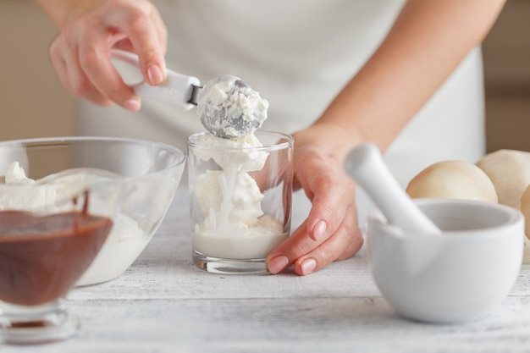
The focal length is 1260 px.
the clear drinking glass broader than 20 cm
=> no
What's the as-the-crow-flies distance from the white pestle at column 387, row 191 to the clear drinking glass at column 240, row 201? (in cm) Use a full sentence.
=> In the real scene, the white pestle at column 387, row 191 and the clear drinking glass at column 240, row 201 are separated by 15.9 cm, point to point.
Before I go further, how long is the clear drinking glass? (in cm) Use a full sentence.
=> The maximum extent of the clear drinking glass is roughly 11.0 cm.
The clear drinking glass and the white pestle: which of them is farther from the lens? Use a full sentence.
=> As for the clear drinking glass and the white pestle, the farther away is the clear drinking glass.
